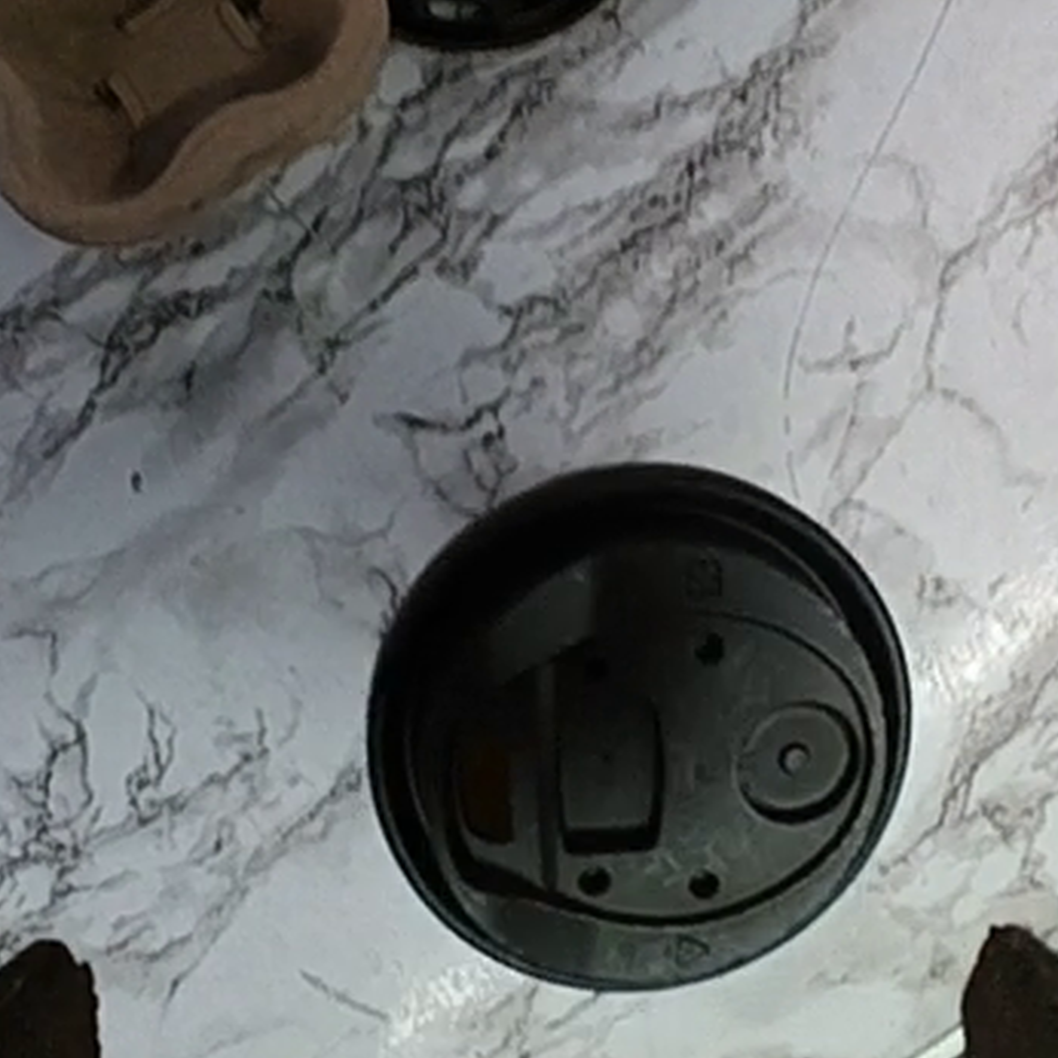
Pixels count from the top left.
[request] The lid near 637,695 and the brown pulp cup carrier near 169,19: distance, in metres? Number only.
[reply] 0.225
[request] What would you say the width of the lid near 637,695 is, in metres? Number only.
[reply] 0.083
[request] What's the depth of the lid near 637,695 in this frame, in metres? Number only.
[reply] 0.147
